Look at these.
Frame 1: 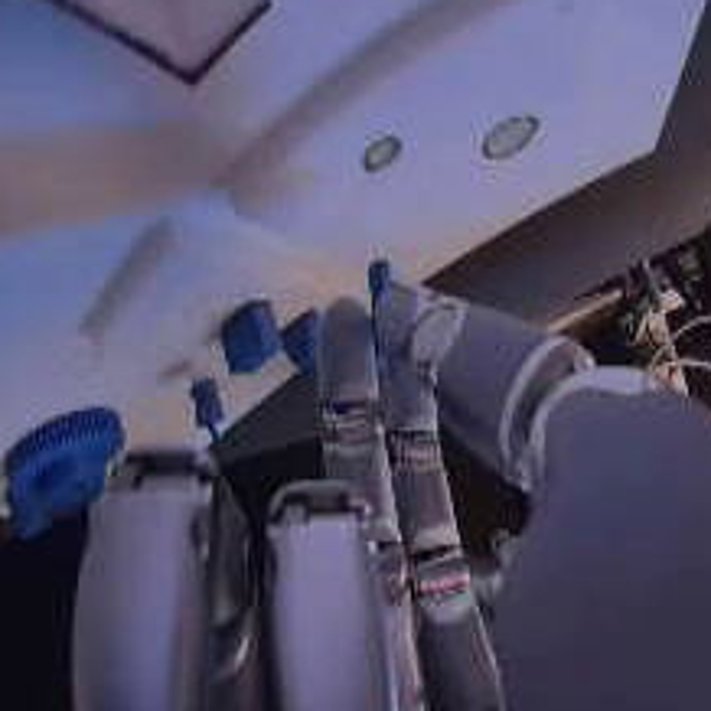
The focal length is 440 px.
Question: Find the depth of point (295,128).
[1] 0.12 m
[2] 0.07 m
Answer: [1]

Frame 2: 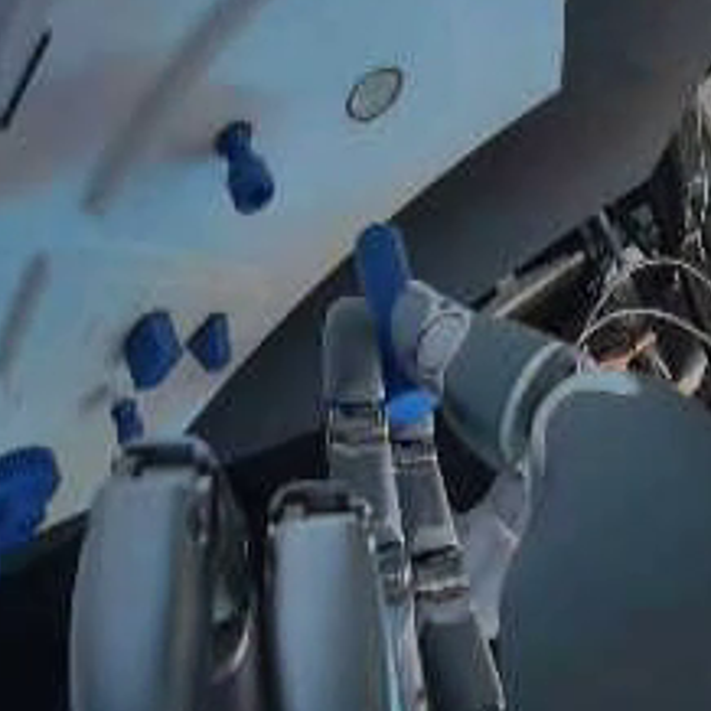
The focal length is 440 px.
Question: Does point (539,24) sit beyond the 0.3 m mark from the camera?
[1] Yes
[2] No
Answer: [2]

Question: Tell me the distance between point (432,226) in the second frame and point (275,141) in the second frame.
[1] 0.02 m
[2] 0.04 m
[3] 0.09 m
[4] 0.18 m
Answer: [4]

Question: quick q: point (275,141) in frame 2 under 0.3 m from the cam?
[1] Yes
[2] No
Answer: [1]

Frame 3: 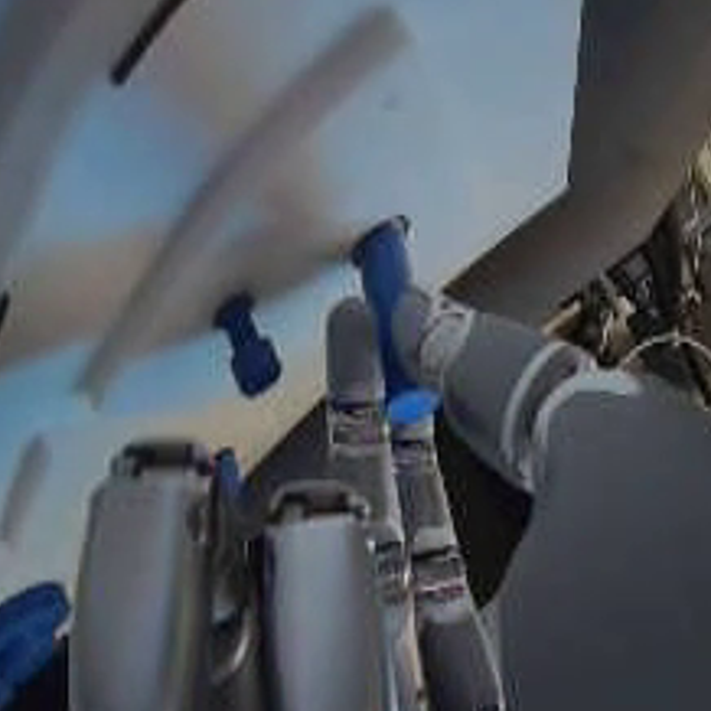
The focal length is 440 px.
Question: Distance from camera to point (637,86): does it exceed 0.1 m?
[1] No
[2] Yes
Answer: [2]

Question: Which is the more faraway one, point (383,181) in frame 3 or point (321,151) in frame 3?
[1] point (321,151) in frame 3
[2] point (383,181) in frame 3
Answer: [2]

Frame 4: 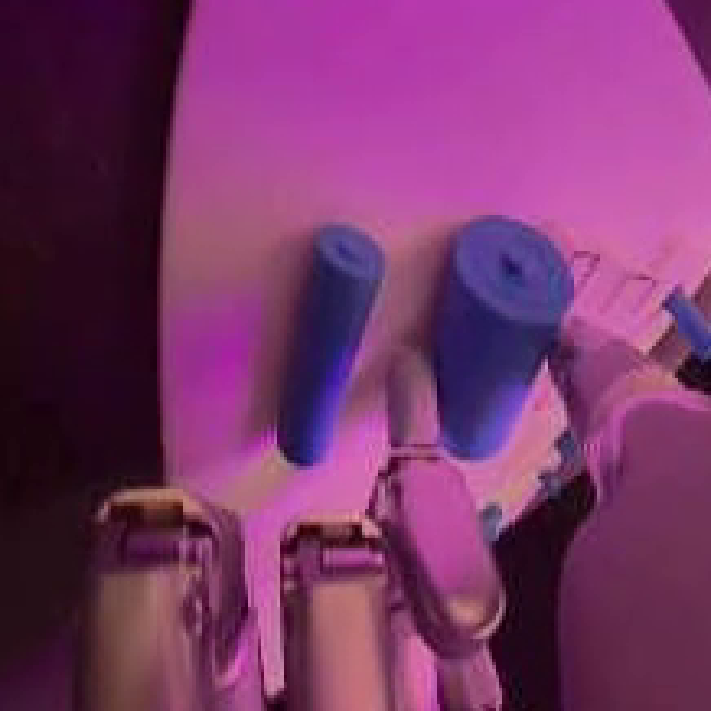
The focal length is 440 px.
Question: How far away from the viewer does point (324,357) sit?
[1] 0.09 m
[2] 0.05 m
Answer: [1]

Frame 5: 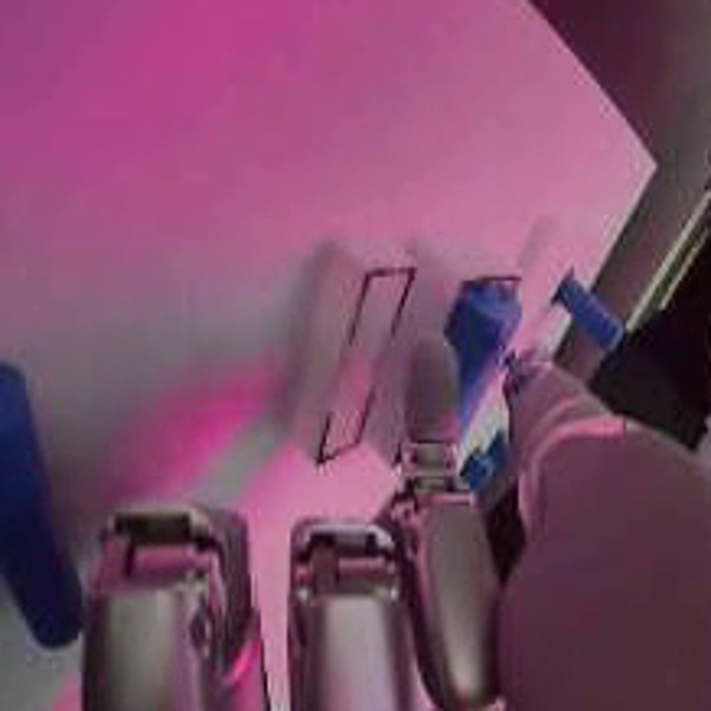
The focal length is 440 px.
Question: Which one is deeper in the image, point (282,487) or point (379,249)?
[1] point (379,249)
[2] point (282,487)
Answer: [2]

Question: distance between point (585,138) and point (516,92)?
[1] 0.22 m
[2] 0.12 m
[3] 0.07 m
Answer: [3]

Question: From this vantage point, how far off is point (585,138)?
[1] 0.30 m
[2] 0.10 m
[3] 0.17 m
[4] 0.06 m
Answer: [3]

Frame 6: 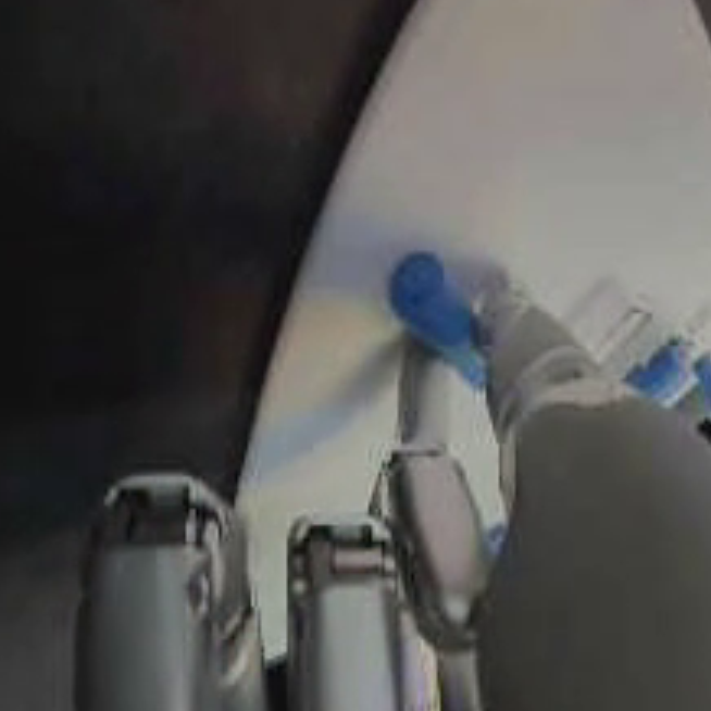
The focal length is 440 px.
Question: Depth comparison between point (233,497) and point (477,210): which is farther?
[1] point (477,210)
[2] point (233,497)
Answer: [2]

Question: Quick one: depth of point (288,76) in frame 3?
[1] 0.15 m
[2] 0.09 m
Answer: [2]

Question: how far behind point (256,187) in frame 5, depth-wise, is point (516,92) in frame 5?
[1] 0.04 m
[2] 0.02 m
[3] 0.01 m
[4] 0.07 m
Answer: [1]

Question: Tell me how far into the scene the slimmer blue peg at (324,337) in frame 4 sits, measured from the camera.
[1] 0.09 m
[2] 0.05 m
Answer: [1]

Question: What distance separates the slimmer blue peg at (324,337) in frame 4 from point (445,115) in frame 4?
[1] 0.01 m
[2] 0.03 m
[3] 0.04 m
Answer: [3]

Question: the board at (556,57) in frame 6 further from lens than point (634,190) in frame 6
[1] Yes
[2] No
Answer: [2]

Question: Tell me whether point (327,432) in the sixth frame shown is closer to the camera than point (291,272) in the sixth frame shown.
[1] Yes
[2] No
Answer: [2]

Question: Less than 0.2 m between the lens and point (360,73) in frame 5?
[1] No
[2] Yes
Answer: [2]

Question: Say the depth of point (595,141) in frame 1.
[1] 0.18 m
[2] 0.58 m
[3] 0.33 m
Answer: [1]

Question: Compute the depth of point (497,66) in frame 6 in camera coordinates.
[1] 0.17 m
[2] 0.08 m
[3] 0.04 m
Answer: [2]

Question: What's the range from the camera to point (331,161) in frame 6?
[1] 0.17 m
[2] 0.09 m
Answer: [2]

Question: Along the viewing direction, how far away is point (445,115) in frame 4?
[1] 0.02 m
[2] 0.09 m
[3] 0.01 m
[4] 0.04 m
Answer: [2]

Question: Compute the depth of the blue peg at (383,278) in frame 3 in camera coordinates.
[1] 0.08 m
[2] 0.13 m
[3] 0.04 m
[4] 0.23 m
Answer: [2]

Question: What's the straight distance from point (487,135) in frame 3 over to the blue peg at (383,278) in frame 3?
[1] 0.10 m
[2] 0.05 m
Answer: [2]

